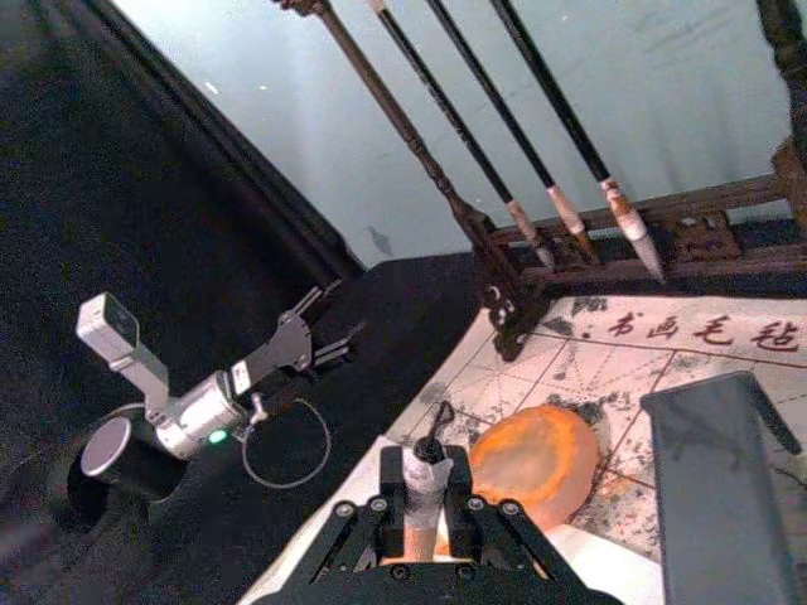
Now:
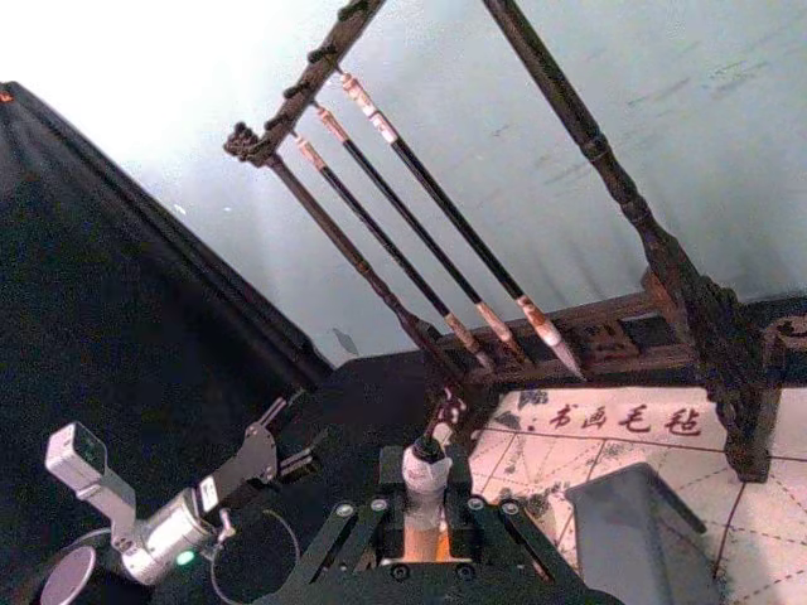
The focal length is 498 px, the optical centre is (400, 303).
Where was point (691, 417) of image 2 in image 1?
[787, 332]
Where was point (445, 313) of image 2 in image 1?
[508, 199]
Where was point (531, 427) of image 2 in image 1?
[586, 334]
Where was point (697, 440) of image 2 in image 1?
[792, 356]
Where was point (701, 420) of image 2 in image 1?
[800, 335]
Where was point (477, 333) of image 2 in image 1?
[542, 225]
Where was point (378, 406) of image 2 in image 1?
[414, 307]
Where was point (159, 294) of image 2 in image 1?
[190, 180]
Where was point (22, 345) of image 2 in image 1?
[54, 224]
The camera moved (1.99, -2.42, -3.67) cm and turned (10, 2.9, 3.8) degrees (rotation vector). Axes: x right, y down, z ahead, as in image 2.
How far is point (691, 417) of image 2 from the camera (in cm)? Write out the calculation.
Match in image 1: (787, 332)
Lens distortion: small
With the camera's turn undone = (787, 332) rotated by (-10, -2.9, -3.8) degrees = (759, 393)
Parallax in x = 759 - 691 = 68 px
Pixels from centre = 759 - 400 = 359 px
Depth = (focal length * move right - pixels from centre * move ahead) / parallax = (498 * 1.99 - 359 * (-3.67)) / 68 = (991.02 - (-1317.53)) / 68 = 2308.55 / 68 = 33.9 cm
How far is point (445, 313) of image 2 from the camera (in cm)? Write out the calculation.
Match in image 1: (508, 199)
Lens distortion: small
With the camera's turn undone = (508, 199) rotated by (-10, -2.9, -3.8) degrees = (476, 282)
Parallax in x = 476 - 445 = 31 px
Pixels from centre = 476 - 400 = 76 px
Depth = (focal length * move right - pixels from centre * move ahead) / parallax = (498 * 1.99 - 76 * (-3.67)) / 31 = (991.02 - (-278.92)) / 31 = 1269.94 / 31 = 41.0 cm
